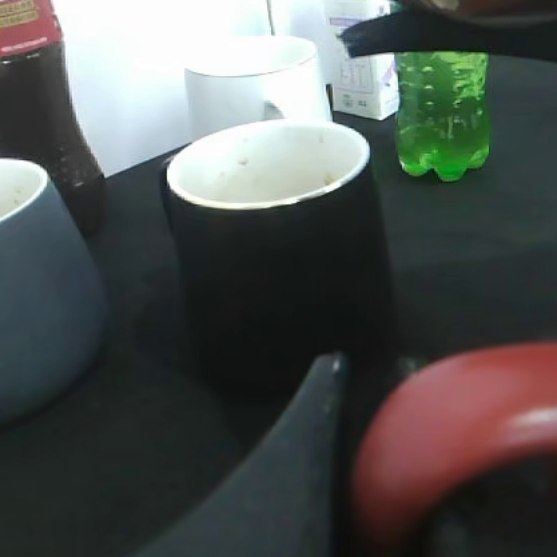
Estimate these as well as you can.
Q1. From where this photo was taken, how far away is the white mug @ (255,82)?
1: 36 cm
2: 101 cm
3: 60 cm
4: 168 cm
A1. 1: 36 cm

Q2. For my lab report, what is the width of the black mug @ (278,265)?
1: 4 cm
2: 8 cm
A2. 2: 8 cm

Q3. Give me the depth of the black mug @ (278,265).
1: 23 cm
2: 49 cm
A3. 1: 23 cm

